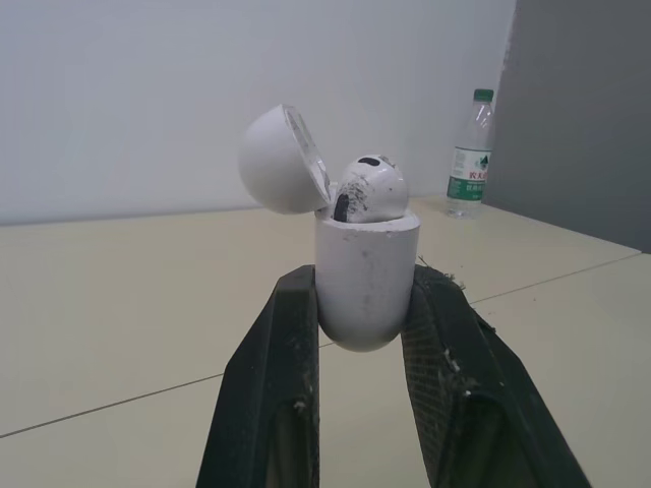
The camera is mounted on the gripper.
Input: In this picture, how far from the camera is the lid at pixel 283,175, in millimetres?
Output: 69
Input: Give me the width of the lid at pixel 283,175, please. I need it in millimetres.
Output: 15
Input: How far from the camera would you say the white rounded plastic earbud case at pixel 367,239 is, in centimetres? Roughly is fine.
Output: 7
